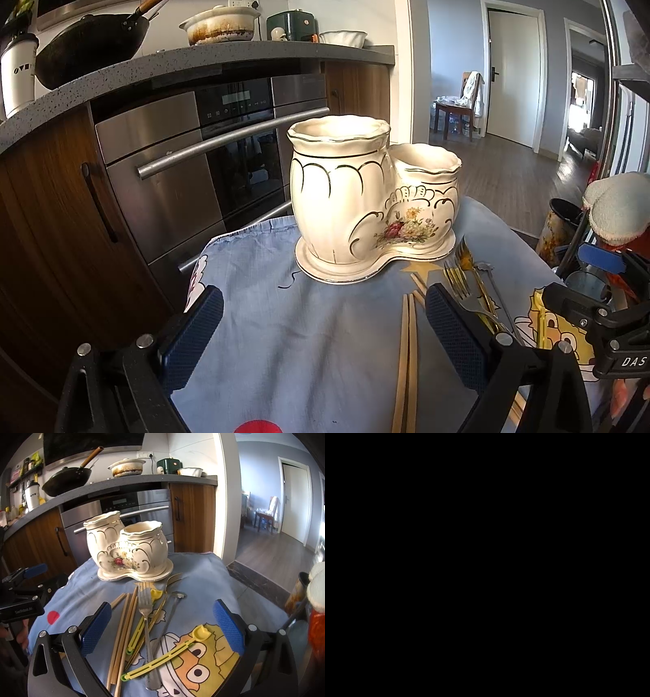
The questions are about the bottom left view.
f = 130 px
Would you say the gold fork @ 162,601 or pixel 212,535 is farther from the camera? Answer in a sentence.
Of the two, the gold fork @ 162,601 and pixel 212,535, the farther is pixel 212,535.
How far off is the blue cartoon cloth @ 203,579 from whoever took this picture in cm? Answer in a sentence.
From where the picture was taken, the blue cartoon cloth @ 203,579 is about 26.0 cm away.
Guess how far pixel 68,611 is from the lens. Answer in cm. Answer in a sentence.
In camera coordinates, pixel 68,611 has a depth of 20.0 cm.
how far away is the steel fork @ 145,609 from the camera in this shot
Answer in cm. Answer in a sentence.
The range from the camera to the steel fork @ 145,609 is 20.0 cm.
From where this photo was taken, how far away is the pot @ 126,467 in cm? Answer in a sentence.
The camera is separated from the pot @ 126,467 by 58.9 cm.
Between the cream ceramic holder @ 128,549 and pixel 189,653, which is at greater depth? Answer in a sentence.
Looking at the cream ceramic holder @ 128,549 and pixel 189,653, the one further back is the cream ceramic holder @ 128,549.
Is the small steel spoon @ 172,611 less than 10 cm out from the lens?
No.
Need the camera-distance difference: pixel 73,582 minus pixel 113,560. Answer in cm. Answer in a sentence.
From the camera, pixel 73,582 is more distant than pixel 113,560 by 4.6 cm.
